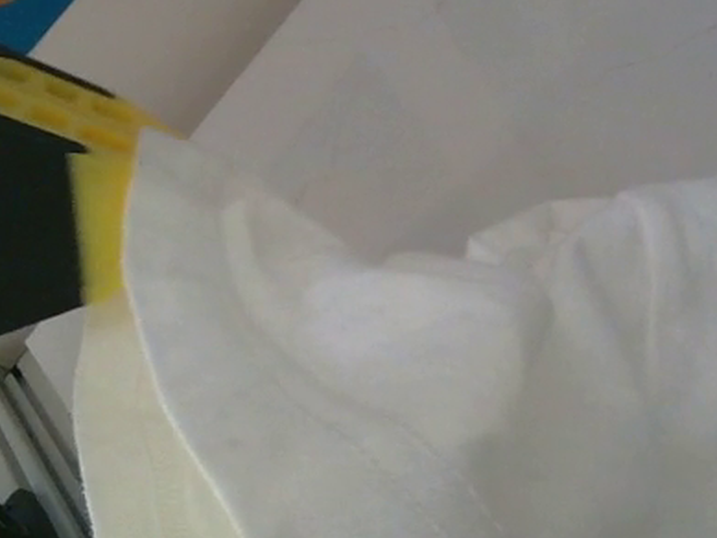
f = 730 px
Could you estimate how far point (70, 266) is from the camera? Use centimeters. I'd estimate 15.7cm.
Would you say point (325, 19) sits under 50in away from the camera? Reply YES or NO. YES
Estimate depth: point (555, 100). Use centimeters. About 41.7cm.
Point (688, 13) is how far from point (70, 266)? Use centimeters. About 36.7cm, straight-line.
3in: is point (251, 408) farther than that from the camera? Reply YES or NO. YES
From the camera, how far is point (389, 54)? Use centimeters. I'd estimate 54.4cm.
